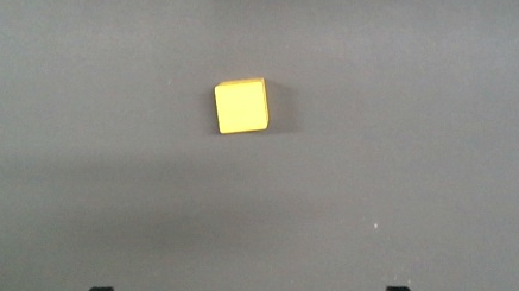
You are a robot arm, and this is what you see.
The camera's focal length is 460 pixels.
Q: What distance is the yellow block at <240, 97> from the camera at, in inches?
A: 19
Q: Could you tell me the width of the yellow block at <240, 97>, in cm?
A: 5
